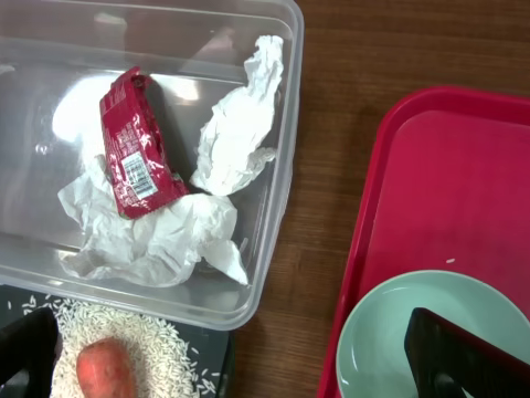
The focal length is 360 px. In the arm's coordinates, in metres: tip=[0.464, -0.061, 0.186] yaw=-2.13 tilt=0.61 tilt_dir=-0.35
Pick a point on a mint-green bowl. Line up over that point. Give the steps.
Mint-green bowl: pixel (373, 374)
Spot straight below the gripper: (258, 292)
Error right in the picture ~ 0.075 m
Error up in the picture ~ -0.067 m
Picture right, in the arm's axes = (cos(yaw), sin(yaw)) = (cos(-2.13), sin(-2.13)) = (-0.531, -0.848)
Picture up, in the arm's axes = (-sin(yaw), cos(yaw)) = (0.848, -0.531)
Move = error right * picture right + error up * picture up = 0.075 * (-0.531, -0.848) + (-0.067) * (0.848, -0.531) = (-0.097, -0.028) m
Target = tip + move = (0.464, -0.061) + (-0.097, -0.028) = (0.367, -0.089) m
Distance to move = sqrt((-0.097)**2 + (-0.028)**2) = 0.101 m
Lined up to begin with (within 0.02 m)? 0.101 >= 0.02, so no
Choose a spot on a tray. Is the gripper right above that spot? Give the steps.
Tray: pixel (474, 205)
Spot straight below the gripper: (258, 292)
Error right in the picture ~ 0.152 m
Error up in the picture ~ 0.055 m
Picture right, in the arm's axes = (cos(yaw), sin(yaw)) = (cos(-2.13), sin(-2.13)) = (-0.531, -0.848)
Picture up, in the arm's axes = (-sin(yaw), cos(yaw)) = (0.848, -0.531)
Move = error right * picture right + error up * picture up = 0.152 * (-0.531, -0.848) + 0.055 * (0.848, -0.531) = (-0.034, -0.158) m
Target = tip + move = (0.464, -0.061) + (-0.034, -0.158) = (0.430, -0.219) m
Distance to move = sqrt((-0.034)**2 + (-0.158)**2) = 0.162 m
Lined up (within 0.02 m)? 0.162 >= 0.02, so no
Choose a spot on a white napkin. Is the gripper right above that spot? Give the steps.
White napkin: pixel (231, 164)
Spot straight below the gripper: (258, 292)
Error right in the picture ~ -0.025 m
Error up in the picture ~ 0.081 m
Picture right, in the arm's axes = (cos(yaw), sin(yaw)) = (cos(-2.13), sin(-2.13)) = (-0.531, -0.848)
Picture up, in the arm's axes = (-sin(yaw), cos(yaw)) = (0.848, -0.531)
Move = error right * picture right + error up * picture up = -0.025 * (-0.531, -0.848) + 0.081 * (0.848, -0.531) = (0.082, -0.022) m
Target = tip + move = (0.464, -0.061) + (0.082, -0.022) = (0.546, -0.083) m
Distance to move = sqrt(0.082**2 + (-0.022)**2) = 0.085 m
Lined up (within 0.02 m)? 0.085 >= 0.02, so no
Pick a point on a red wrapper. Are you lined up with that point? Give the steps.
Red wrapper: pixel (148, 187)
Spot straight below the gripper: (258, 292)
Error right in the picture ~ -0.086 m
Error up in the picture ~ 0.066 m
Picture right, in the arm's axes = (cos(yaw), sin(yaw)) = (cos(-2.13), sin(-2.13)) = (-0.531, -0.848)
Picture up, in the arm's axes = (-sin(yaw), cos(yaw)) = (0.848, -0.531)
Move = error right * picture right + error up * picture up = -0.086 * (-0.531, -0.848) + 0.066 * (0.848, -0.531) = (0.102, 0.038) m
Target = tip + move = (0.464, -0.061) + (0.102, 0.038) = (0.566, -0.023) m
Distance to move = sqrt(0.102**2 + 0.038**2) = 0.109 m
Lined up (within 0.02 m)? 0.109 >= 0.02, so no
